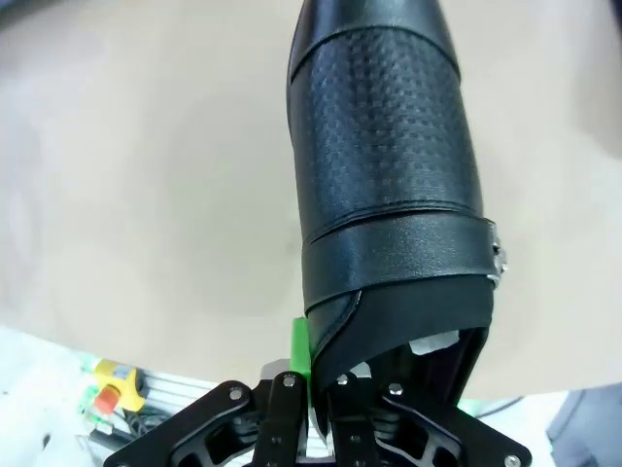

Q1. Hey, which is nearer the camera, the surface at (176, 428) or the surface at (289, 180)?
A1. the surface at (176, 428)

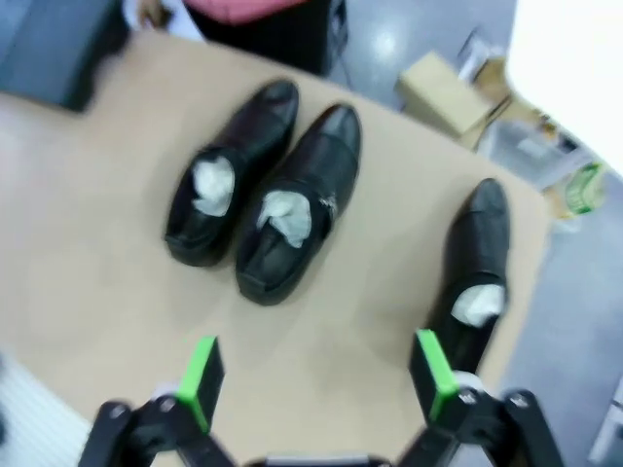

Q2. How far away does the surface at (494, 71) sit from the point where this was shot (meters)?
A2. 1.182 meters

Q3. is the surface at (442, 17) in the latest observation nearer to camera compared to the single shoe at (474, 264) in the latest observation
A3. nope

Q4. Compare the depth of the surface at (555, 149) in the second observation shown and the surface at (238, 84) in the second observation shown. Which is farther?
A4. the surface at (555, 149) in the second observation shown

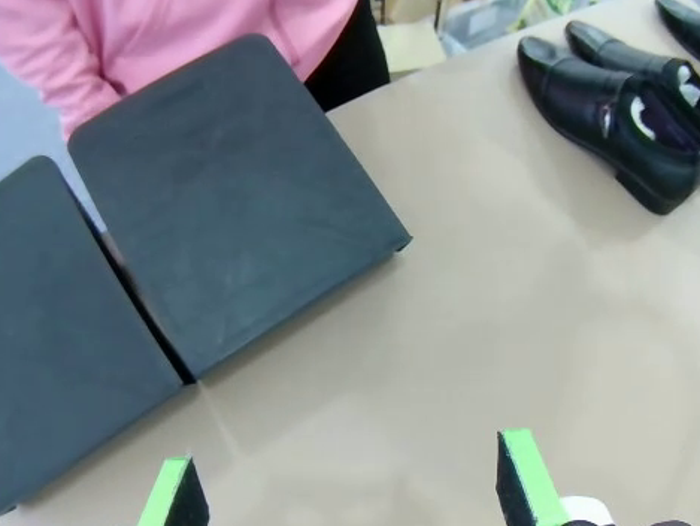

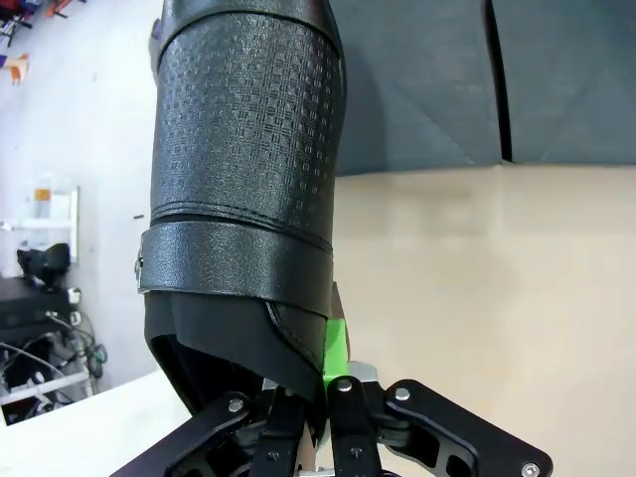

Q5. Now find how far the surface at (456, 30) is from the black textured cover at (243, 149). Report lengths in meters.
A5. 0.283 meters

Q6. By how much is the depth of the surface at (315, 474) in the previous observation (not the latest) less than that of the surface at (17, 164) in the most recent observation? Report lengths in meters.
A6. 2.042 meters

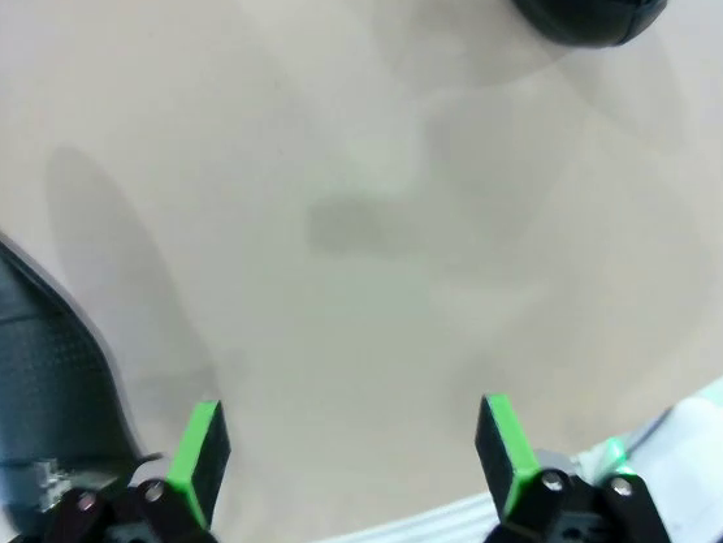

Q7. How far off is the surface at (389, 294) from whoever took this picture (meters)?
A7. 0.297 meters

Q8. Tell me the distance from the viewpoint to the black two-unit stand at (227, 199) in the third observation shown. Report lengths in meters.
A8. 0.448 meters

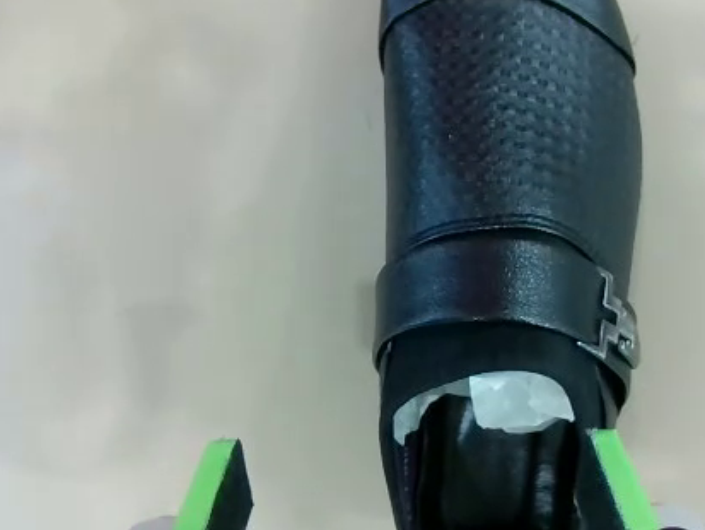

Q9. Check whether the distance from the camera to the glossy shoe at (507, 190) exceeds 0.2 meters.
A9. nope

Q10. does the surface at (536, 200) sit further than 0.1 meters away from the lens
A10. yep

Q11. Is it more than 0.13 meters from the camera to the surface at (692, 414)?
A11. yep

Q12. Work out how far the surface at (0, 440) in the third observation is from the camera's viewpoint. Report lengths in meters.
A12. 0.369 meters

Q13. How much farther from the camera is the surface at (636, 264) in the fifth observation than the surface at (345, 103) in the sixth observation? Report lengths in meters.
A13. 0.040 meters

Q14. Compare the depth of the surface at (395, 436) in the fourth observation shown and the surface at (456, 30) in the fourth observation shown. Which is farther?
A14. the surface at (456, 30) in the fourth observation shown

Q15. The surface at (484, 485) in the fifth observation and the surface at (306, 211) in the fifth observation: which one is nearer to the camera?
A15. the surface at (306, 211) in the fifth observation

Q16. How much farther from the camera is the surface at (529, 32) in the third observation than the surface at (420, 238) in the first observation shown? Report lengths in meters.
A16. 0.559 meters

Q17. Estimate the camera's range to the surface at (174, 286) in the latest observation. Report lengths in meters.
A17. 0.278 meters

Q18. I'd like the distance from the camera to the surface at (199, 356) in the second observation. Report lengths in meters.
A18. 0.119 meters

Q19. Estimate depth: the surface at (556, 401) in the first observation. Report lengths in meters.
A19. 0.478 meters

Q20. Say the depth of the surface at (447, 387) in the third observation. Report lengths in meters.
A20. 0.463 meters

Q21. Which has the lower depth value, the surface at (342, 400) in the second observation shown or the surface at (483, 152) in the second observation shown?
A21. the surface at (342, 400) in the second observation shown

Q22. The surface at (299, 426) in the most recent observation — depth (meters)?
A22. 0.278 meters

